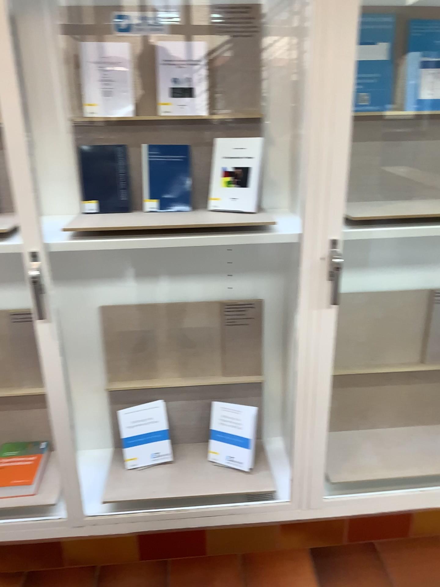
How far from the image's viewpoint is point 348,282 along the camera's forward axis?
73.5 inches

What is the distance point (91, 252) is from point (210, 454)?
86 cm

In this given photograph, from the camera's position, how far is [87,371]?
186 centimetres

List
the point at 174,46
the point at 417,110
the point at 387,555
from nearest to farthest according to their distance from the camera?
the point at 174,46
the point at 417,110
the point at 387,555

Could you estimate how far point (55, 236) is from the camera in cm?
140

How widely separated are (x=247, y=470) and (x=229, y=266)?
0.76 metres

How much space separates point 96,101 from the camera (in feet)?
4.96

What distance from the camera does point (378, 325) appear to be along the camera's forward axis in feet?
6.26

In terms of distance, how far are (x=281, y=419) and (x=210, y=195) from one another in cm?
81

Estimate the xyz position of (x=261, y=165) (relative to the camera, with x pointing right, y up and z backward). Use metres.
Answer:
(0.14, 0.41, -1.62)

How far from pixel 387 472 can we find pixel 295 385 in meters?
0.59

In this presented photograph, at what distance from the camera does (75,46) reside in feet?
4.85

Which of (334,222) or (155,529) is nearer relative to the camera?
(334,222)

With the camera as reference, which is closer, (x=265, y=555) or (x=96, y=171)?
(x=96, y=171)

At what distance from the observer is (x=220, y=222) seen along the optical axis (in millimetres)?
1388

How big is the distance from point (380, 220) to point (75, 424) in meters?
1.35

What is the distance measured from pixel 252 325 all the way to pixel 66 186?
822 mm

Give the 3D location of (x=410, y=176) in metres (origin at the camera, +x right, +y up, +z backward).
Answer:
(0.66, 0.38, -1.68)

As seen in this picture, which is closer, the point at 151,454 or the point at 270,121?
the point at 270,121

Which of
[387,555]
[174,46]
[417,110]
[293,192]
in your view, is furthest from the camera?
[387,555]

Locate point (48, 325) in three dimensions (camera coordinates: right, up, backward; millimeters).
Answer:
(-501, -113, -1427)

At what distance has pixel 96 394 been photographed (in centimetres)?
191

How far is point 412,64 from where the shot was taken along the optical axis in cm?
158
